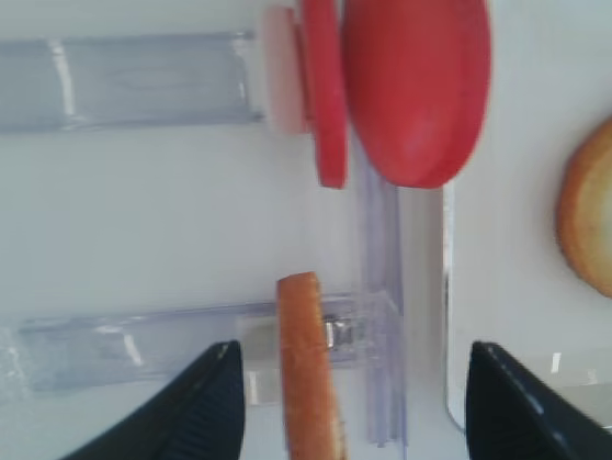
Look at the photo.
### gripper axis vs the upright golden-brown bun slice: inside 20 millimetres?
no

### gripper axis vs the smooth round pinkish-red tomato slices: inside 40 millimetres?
no

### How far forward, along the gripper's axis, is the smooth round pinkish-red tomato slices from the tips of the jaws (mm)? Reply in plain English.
Something like 61 millimetres.

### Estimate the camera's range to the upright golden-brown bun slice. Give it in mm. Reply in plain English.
That's 157 millimetres.

